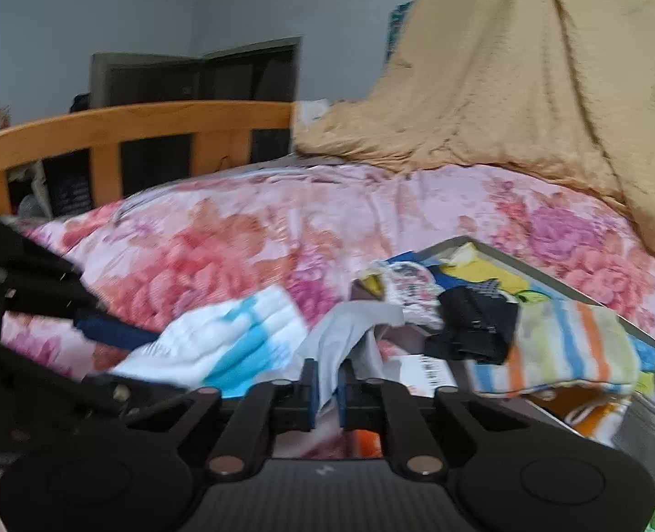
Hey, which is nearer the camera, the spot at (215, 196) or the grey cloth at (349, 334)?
Closer: the grey cloth at (349, 334)
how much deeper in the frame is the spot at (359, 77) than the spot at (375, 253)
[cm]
76.1 cm behind.
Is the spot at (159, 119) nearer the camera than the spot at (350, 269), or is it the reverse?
The nearer one is the spot at (350, 269).
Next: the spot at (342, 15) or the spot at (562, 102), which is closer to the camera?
The nearer one is the spot at (562, 102).
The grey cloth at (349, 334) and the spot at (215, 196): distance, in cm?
Around 24.2 cm, point to point.
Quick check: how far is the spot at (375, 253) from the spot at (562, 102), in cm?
Straight line: 59.1 cm.
